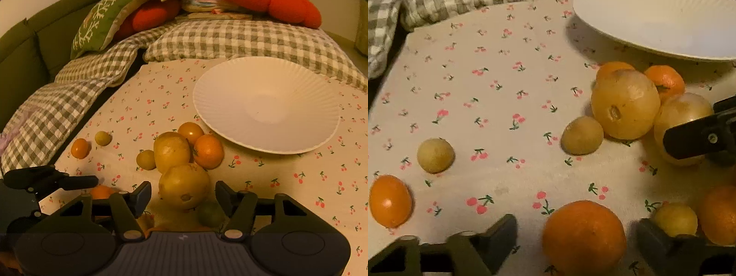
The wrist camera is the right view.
The real-world width of the large orange at [584, 236] is close to 4.2cm.
Of the cherry-print cloth at [495, 110] and the large orange at [584, 236], the one sitting further away is the cherry-print cloth.
The estimated distance from the large orange at [584, 236] to the cherry-print cloth at [495, 110] is 14.5cm.
